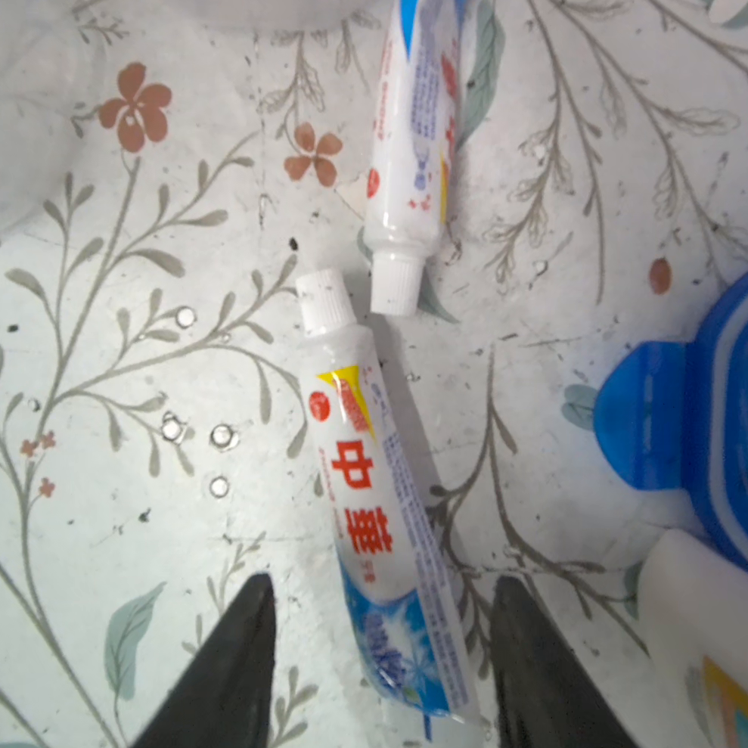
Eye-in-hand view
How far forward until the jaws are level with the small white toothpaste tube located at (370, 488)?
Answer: Roughly 2.0 centimeters
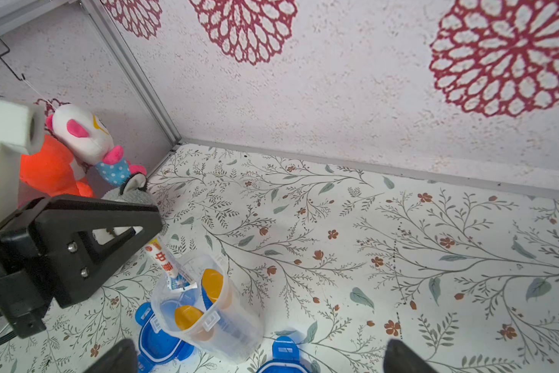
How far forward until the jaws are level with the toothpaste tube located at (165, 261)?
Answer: Roughly 13.9 centimeters
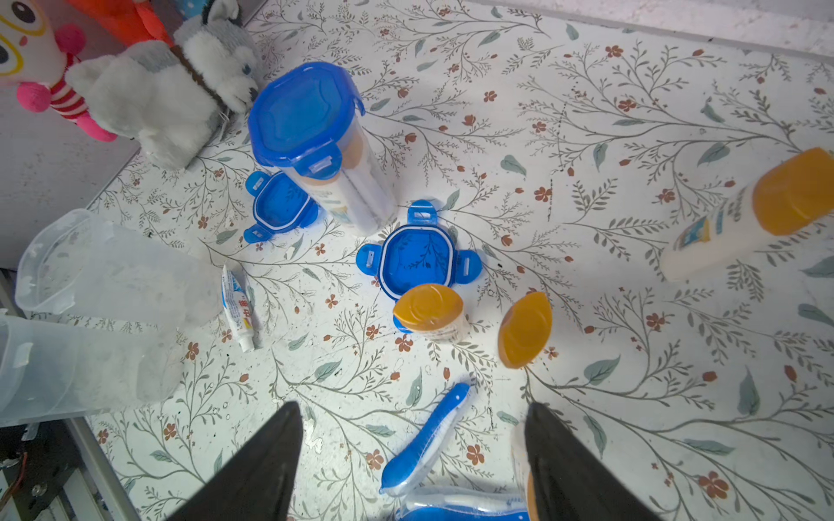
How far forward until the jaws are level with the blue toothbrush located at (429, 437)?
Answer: Roughly 9.2 centimeters
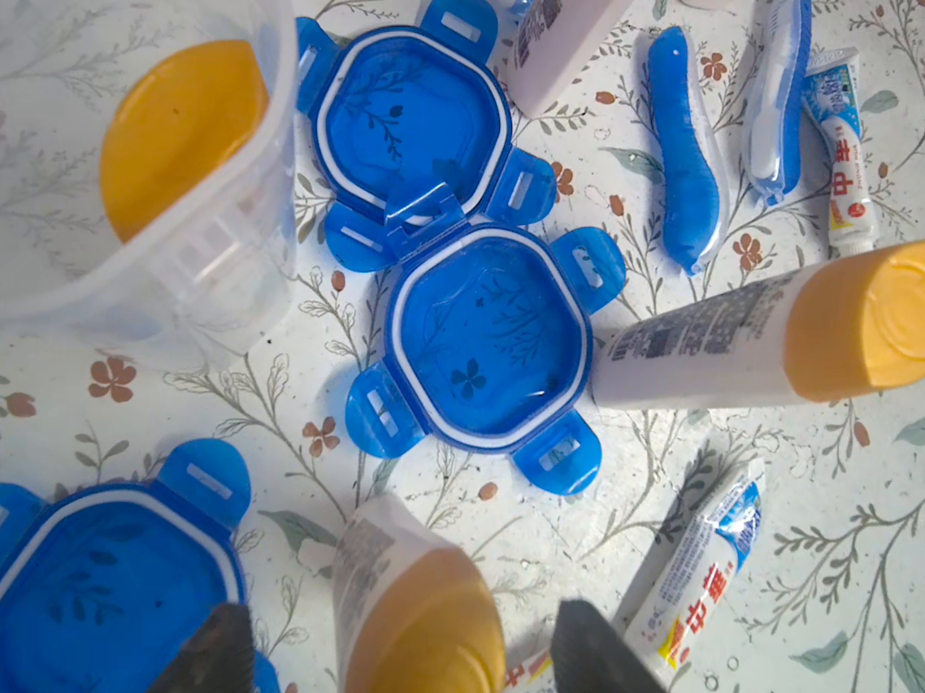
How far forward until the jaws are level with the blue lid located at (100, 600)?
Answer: Roughly 6.4 centimeters
